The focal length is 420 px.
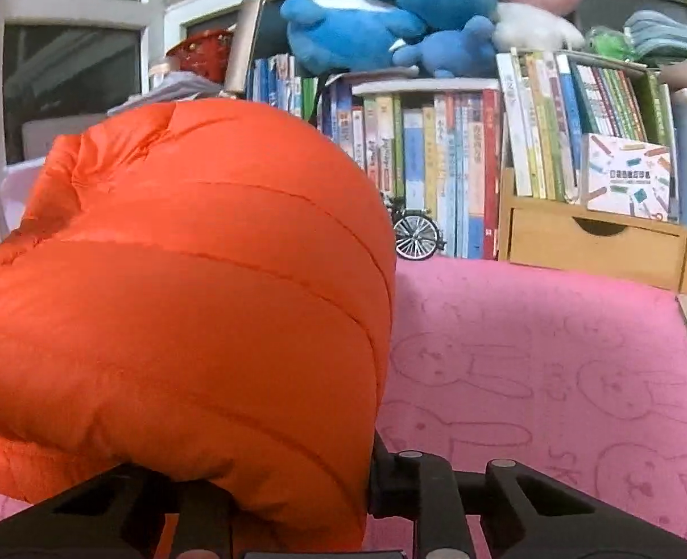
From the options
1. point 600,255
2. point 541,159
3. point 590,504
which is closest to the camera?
point 590,504

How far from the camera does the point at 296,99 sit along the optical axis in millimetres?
569

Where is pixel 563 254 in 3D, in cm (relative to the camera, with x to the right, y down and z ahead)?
(27.2, -3.8, 47.8)

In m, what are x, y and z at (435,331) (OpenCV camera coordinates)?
(0.075, 0.041, 0.337)

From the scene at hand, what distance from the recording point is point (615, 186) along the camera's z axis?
1.421 ft

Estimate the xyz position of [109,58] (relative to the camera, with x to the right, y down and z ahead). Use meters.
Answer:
(-0.500, -0.507, 0.745)

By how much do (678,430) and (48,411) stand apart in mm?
305

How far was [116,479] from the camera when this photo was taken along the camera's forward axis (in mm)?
71

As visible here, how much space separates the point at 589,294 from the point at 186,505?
46.1 cm

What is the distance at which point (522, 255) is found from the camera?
0.503m

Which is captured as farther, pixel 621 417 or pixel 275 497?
pixel 621 417

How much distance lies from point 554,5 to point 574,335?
0.506 meters

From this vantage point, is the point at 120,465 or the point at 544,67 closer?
the point at 120,465

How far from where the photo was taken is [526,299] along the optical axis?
40.2cm

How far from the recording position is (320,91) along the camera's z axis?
1.839ft

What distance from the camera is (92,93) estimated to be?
2.369 ft

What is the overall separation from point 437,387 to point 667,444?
15.3cm

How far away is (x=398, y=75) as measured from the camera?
1.769 feet

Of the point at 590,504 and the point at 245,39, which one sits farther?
the point at 245,39

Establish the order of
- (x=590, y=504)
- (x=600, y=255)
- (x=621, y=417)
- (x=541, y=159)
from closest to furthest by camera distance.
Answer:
(x=590, y=504)
(x=621, y=417)
(x=600, y=255)
(x=541, y=159)

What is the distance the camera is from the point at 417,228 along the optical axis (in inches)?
22.37

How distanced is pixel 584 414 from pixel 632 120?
0.461m
